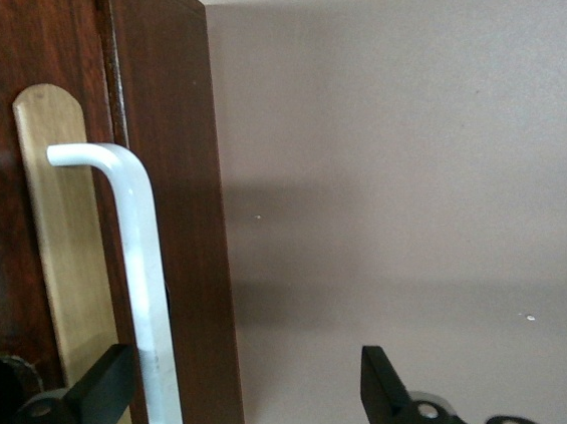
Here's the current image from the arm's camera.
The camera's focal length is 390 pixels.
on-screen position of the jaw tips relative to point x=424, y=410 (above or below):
above
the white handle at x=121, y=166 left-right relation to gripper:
left
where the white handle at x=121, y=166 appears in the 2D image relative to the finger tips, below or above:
above
